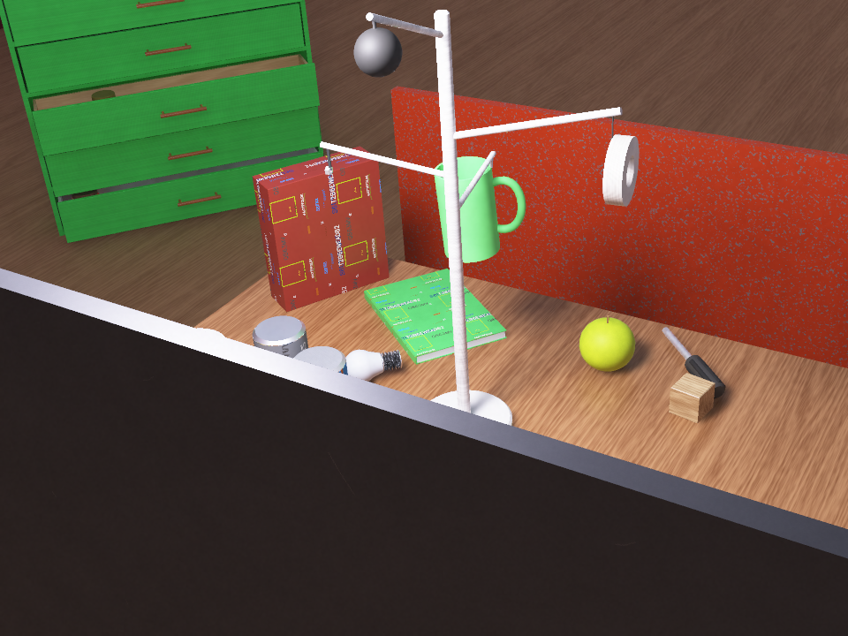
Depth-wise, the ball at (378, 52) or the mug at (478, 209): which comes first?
ball
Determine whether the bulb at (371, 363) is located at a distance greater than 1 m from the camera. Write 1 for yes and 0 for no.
1
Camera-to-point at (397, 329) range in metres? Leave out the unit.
1.54
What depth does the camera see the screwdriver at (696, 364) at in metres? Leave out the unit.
1.40
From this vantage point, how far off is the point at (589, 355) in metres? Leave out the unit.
1.41
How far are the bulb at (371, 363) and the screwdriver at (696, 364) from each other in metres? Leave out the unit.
0.42
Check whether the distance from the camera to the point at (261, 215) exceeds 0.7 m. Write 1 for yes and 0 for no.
1
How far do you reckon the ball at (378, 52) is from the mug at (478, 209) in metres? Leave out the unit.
0.39
